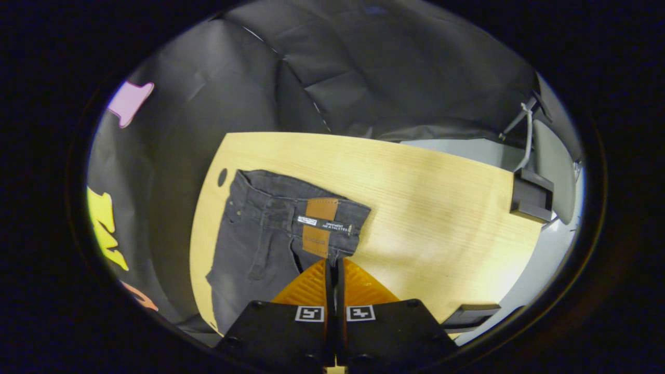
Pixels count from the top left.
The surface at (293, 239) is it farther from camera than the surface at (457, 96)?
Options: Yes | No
No

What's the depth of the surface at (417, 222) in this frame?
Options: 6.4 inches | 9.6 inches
6.4 inches

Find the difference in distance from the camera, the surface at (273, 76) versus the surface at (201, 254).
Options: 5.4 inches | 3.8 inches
3.8 inches

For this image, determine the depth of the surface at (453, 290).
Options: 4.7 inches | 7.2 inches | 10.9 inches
4.7 inches

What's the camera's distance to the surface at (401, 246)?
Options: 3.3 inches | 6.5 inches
6.5 inches

